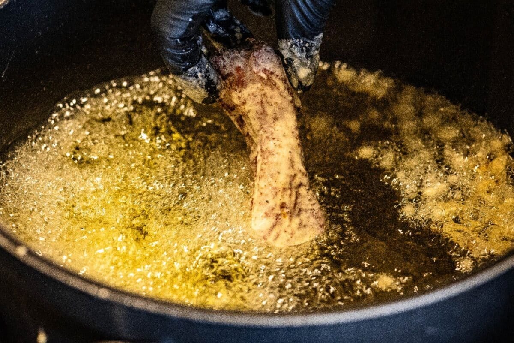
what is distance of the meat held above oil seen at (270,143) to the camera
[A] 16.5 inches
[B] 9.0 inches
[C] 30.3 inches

[A]

